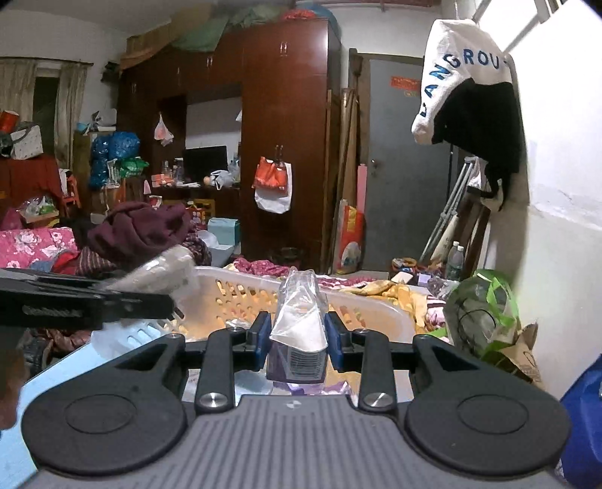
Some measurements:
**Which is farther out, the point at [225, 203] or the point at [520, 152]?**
The point at [225, 203] is further.

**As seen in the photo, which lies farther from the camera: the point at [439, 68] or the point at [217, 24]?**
The point at [217, 24] is further.

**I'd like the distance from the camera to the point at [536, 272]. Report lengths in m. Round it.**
I'd estimate 0.70 metres.

